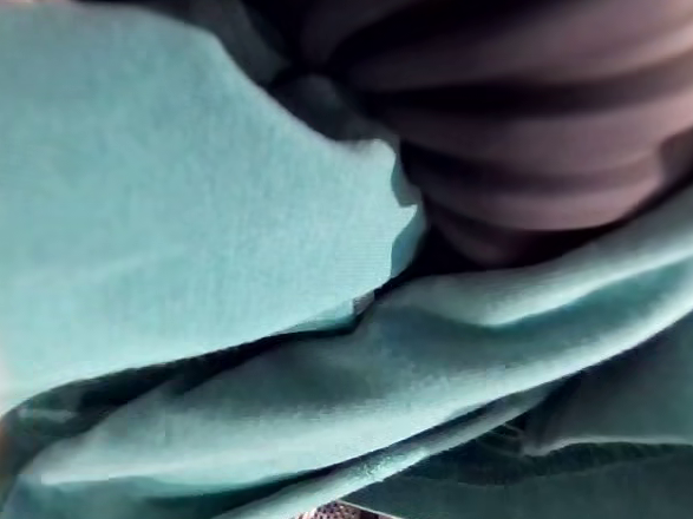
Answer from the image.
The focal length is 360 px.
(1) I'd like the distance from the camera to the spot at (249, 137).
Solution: around 7 cm
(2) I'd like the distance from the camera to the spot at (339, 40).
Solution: around 5 cm
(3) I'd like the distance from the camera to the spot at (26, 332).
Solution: around 7 cm
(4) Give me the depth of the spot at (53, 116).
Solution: around 6 cm
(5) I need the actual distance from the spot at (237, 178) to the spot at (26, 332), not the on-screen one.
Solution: around 5 cm
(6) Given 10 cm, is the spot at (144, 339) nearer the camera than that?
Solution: yes
